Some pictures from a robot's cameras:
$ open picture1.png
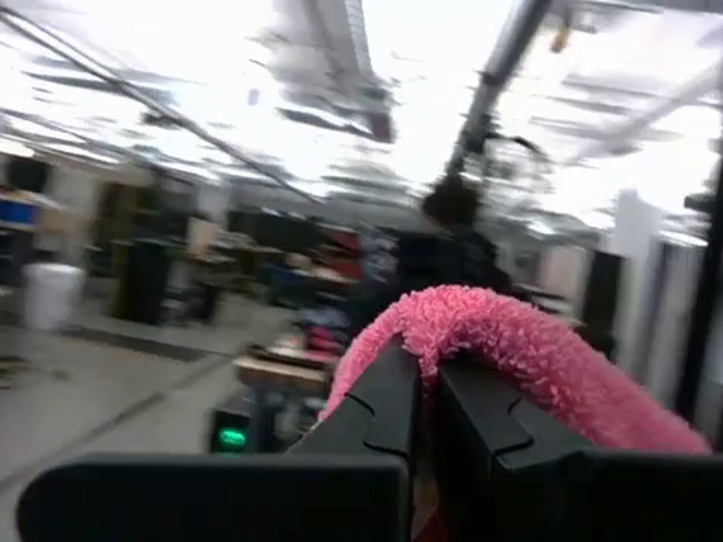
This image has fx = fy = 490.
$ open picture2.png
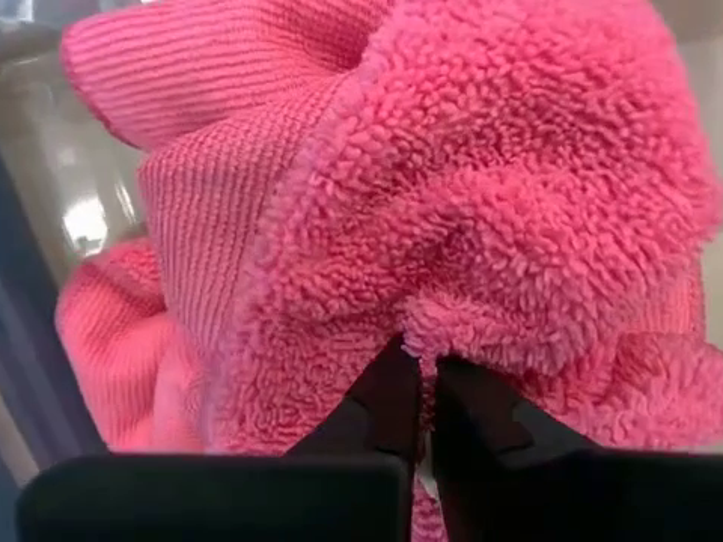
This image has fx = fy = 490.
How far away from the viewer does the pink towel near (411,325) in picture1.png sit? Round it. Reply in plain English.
Roughly 0.1 m from the viewpoint.

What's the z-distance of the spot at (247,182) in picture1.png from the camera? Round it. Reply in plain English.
The camera is 5.9 m from the spot at (247,182) in picture1.png.

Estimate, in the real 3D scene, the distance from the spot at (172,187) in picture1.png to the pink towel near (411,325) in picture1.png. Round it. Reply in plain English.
Best guess: 6.1 m.

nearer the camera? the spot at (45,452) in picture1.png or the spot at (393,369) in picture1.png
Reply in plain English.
That would be the spot at (393,369) in picture1.png.

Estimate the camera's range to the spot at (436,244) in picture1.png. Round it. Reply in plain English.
It's about 0.4 m away.

